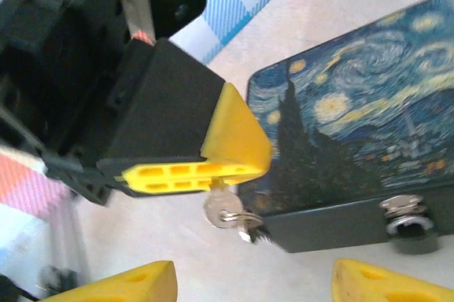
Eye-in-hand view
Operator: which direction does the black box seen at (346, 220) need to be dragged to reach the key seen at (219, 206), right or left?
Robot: left
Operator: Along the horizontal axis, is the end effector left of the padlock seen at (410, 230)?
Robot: yes
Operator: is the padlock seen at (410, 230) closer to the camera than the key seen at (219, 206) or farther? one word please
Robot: farther
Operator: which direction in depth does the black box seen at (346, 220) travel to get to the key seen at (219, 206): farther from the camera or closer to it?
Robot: closer
